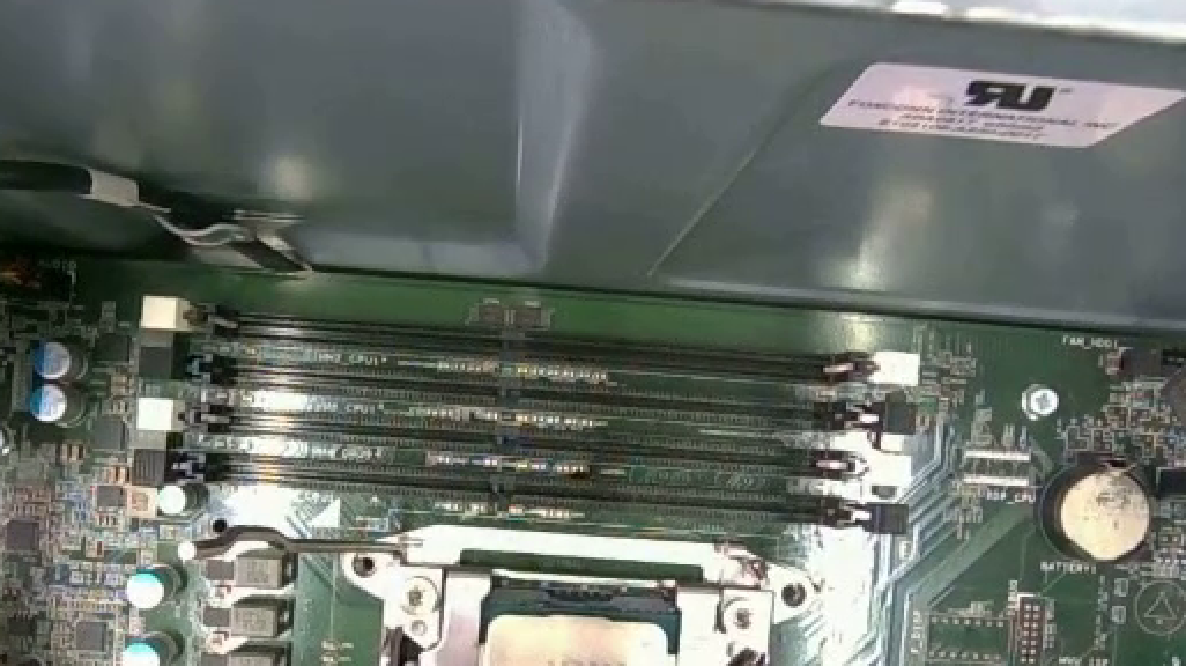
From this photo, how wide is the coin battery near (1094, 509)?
2.3 centimetres

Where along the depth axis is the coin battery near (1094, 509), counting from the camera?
19.8 centimetres

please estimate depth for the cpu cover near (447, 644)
19.5 centimetres

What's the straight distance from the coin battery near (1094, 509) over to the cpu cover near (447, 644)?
14.3 centimetres

